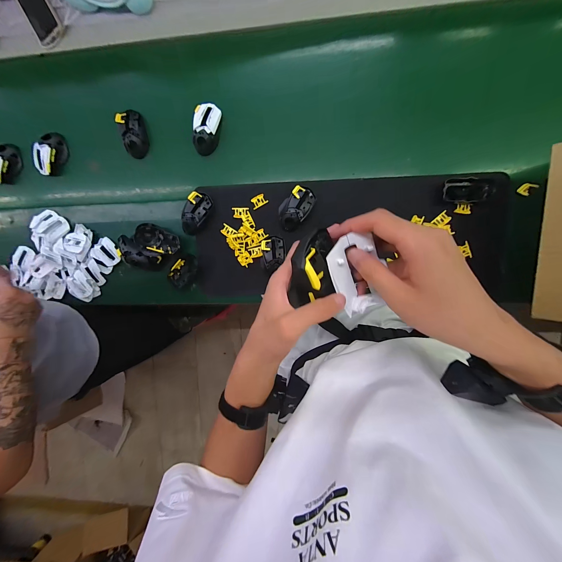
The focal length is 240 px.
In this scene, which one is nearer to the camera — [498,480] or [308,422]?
[498,480]

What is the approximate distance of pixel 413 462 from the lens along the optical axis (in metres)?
0.18

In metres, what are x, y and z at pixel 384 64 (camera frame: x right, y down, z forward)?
(0.260, -0.544, 0.594)

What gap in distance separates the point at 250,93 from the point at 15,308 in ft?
2.49

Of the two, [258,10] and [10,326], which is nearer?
[10,326]

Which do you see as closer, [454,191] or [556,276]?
[556,276]

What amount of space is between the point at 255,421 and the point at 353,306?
0.579 ft

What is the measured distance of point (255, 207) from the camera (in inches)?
25.26

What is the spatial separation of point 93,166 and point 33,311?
484mm

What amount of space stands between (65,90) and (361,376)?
1.06 metres

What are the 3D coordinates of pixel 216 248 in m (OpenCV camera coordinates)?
(-0.186, -0.092, 0.676)

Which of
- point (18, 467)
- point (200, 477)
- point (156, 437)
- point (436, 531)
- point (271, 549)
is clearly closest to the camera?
point (436, 531)

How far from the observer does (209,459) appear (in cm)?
29.5

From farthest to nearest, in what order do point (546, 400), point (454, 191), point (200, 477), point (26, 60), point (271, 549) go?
1. point (26, 60)
2. point (454, 191)
3. point (200, 477)
4. point (546, 400)
5. point (271, 549)

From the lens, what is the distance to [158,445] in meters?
1.76

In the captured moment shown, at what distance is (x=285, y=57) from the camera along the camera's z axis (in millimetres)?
624

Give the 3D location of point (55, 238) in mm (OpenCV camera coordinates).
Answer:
(-677, -127, 711)

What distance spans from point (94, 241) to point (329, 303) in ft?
2.63

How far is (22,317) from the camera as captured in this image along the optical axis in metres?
0.48

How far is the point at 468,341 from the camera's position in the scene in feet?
0.61

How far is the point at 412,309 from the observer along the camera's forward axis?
195 mm

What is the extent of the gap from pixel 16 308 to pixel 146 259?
27.4 cm

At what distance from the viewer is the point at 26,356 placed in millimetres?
484
